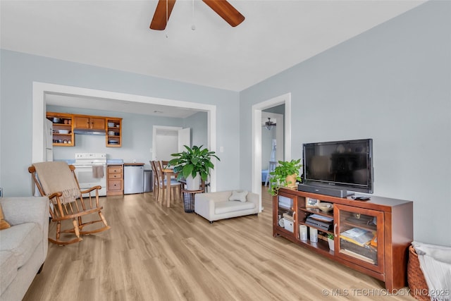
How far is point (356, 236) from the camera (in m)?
2.010
